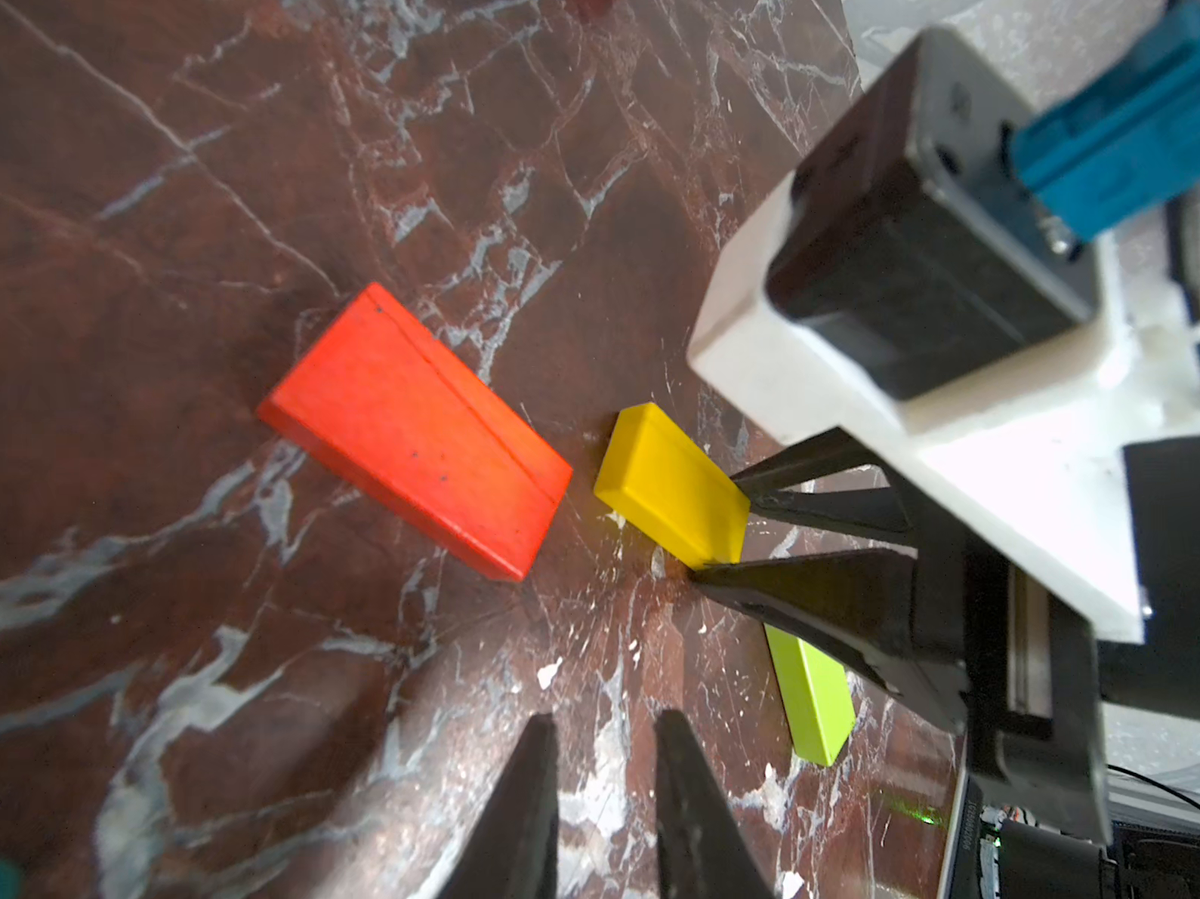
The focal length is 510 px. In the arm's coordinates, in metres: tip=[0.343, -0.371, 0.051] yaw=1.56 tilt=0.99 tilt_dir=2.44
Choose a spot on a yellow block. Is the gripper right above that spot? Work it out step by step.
Yellow block: at (670, 488)
Spot straight below the gripper: (500, 705)
Gap right in the image ~ 0.047 m
Gap up in the image ~ 0.052 m
Image right, in the arm's axes = (cos(yaw), sin(yaw)) = (cos(1.56), sin(1.56)) = (0.011, 1.000)
Image up, in the arm's axes = (-sin(yaw), cos(yaw)) = (-1.000, 0.011)
Move = gap right * image right + gap up * image up = 0.047 * (0.011, 1.000) + 0.052 * (-1.000, 0.011) = (-0.051, 0.048) m
New position = tip + move = (0.343, -0.371) + (-0.051, 0.048) = (0.292, -0.323) m
Distance to move = sqrt((-0.051)**2 + 0.048**2) = 0.070 m
Lined up (within 0.02 m)? 0.070 >= 0.02, so no
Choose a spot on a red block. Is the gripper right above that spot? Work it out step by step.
Red block: at (412, 426)
Spot straight below the gripper: (500, 705)
Gap right in the image ~ -0.033 m
Gap up in the image ~ 0.055 m
Image right, in the arm's axes = (cos(yaw), sin(yaw)) = (cos(1.56), sin(1.56)) = (0.011, 1.000)
Image up, in the arm's axes = (-sin(yaw), cos(yaw)) = (-1.000, 0.011)
Move = gap right * image right + gap up * image up = -0.033 * (0.011, 1.000) + 0.055 * (-1.000, 0.011) = (-0.055, -0.032) m
New position = tip + move = (0.343, -0.371) + (-0.055, -0.032) = (0.288, -0.403) m
Distance to move = sqrt((-0.055)**2 + (-0.032)**2) = 0.064 m
Lined up (within 0.02 m)? 0.064 >= 0.02, so no
